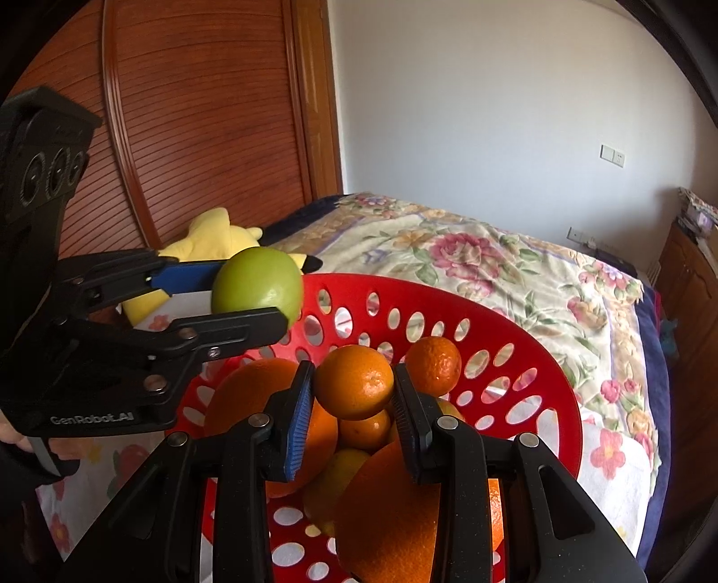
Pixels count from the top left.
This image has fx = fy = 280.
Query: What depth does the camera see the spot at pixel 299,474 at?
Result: 0.123 m
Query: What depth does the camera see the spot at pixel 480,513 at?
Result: 0.042 m
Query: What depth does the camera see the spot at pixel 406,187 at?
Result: 1.897 m
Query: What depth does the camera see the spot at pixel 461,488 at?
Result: 0.050 m
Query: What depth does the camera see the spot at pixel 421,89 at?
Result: 1.367 m
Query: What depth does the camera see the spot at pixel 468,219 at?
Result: 1.053 m
